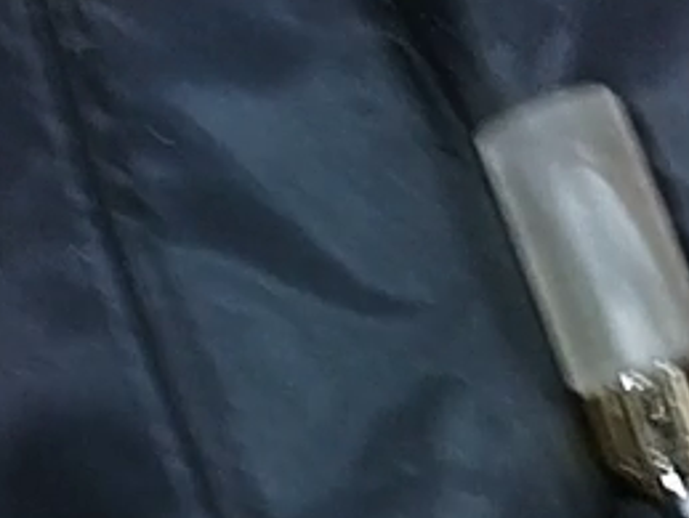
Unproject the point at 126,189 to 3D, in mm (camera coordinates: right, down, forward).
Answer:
(-50, -16, 204)

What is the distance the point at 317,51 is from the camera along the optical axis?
216 millimetres

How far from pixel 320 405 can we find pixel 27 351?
0.219 feet

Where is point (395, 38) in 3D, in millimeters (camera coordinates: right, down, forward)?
(12, -54, 220)

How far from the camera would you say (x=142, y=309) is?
20.0 cm

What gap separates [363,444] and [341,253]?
0.044m

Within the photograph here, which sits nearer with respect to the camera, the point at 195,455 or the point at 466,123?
the point at 195,455

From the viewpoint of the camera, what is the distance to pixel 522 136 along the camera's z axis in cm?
21.8

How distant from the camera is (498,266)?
21.3 cm

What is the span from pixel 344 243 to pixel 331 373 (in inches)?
1.18

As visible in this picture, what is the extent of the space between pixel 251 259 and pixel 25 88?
0.224ft

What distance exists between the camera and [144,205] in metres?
0.204

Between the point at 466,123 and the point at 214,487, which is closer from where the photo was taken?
the point at 214,487

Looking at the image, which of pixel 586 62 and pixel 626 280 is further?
pixel 586 62

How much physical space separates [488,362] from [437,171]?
0.154ft

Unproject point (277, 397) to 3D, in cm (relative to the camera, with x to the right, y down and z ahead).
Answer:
(-1.5, 3.1, 20.0)

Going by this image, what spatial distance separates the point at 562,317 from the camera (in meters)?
0.213

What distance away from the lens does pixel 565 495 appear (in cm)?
20.1

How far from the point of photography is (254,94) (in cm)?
21.2

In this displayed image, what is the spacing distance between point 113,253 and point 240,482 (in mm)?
58

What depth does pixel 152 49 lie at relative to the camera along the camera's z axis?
0.211 m
